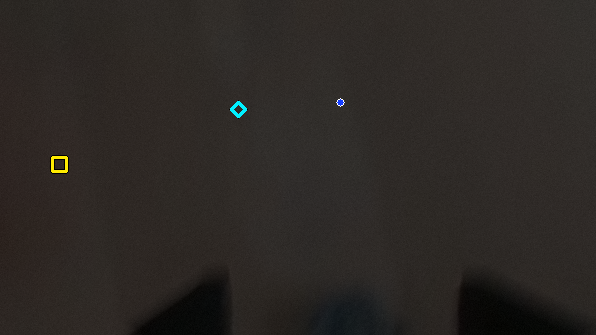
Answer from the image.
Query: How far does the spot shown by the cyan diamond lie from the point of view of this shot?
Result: 8.8 inches
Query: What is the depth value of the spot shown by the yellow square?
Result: 8.4 inches
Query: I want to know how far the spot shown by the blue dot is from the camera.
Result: 9.0 inches
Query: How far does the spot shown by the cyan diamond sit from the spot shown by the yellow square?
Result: 2.5 inches
